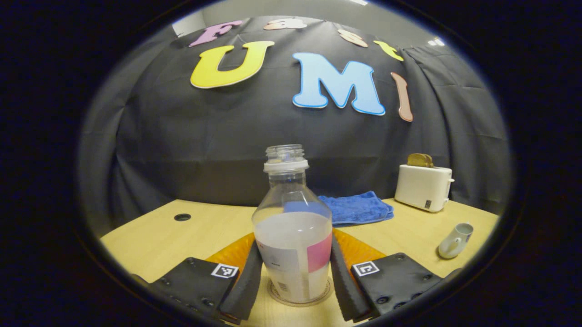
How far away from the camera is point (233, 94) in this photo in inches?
16.18

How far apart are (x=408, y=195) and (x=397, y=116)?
15.05 inches

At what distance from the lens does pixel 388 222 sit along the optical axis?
316 millimetres

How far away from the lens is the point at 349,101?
0.451 m

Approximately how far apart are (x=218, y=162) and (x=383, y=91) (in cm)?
73.6

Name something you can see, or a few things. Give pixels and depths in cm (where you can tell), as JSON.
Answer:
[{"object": "coaster", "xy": [299, 304]}, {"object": "bottle", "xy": [293, 236], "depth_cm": 7.7}]

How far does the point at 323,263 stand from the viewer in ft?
0.276

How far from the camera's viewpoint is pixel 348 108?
0.452 metres

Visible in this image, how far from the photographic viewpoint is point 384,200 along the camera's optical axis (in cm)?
49.8

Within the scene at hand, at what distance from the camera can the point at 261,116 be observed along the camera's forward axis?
0.429m

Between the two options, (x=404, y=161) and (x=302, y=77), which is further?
(x=404, y=161)

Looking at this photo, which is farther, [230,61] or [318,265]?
[230,61]

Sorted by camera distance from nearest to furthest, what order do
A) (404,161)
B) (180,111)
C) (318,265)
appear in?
(318,265)
(180,111)
(404,161)

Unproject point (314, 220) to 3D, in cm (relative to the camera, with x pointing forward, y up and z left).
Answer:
(8.4, -3.9, -1.4)

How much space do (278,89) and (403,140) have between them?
0.568 m

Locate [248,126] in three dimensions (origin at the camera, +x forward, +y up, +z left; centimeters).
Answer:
(42.7, 14.0, 13.6)

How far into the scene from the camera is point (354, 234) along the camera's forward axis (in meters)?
0.284

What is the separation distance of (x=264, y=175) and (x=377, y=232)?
378 mm
